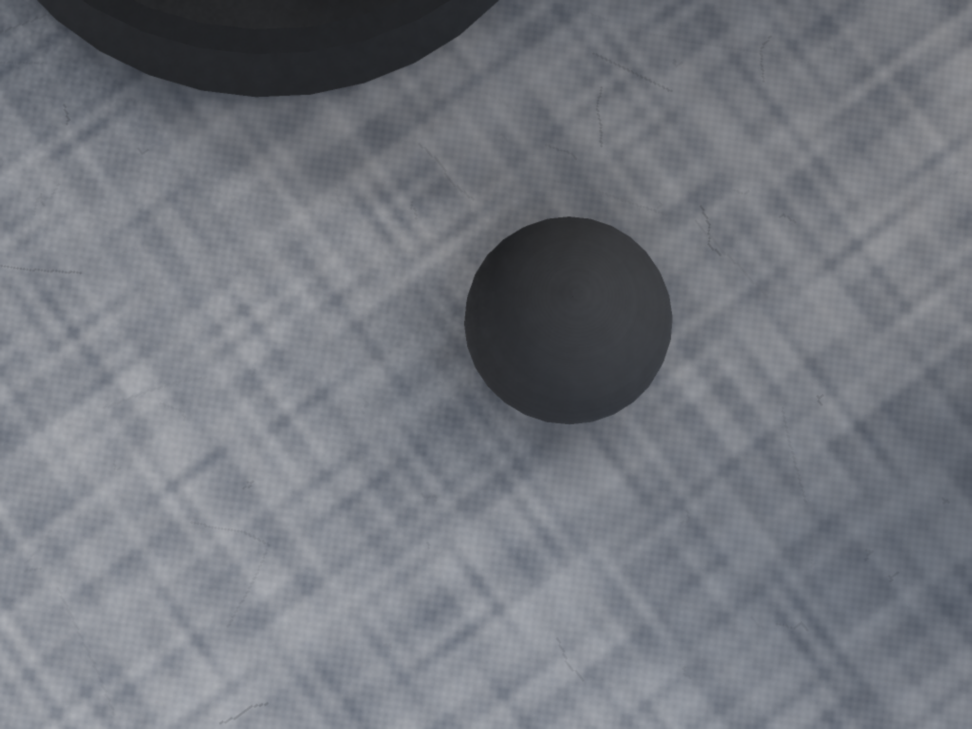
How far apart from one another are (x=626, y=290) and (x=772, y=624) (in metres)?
0.081

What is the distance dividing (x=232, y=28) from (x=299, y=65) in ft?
0.060

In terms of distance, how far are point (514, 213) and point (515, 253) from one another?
41 mm

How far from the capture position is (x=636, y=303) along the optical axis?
0.591m

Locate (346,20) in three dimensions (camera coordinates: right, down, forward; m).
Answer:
(-0.029, -0.071, 0.606)

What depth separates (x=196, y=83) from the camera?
0.629 meters

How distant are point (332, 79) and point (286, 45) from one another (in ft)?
0.077

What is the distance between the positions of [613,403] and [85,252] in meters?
0.119

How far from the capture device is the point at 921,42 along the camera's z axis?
2.131ft

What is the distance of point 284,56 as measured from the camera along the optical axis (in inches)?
23.99

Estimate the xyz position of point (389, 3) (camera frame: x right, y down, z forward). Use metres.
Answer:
(-0.020, -0.074, 0.607)

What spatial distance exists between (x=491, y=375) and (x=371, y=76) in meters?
0.077

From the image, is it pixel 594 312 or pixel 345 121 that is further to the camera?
pixel 345 121

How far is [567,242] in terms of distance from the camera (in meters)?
0.592

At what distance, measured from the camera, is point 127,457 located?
617 millimetres

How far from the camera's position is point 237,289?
0.627 meters

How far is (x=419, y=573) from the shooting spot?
2.016 feet

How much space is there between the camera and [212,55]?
0.610m

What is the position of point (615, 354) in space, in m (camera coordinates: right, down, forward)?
(0.026, -0.002, 0.589)
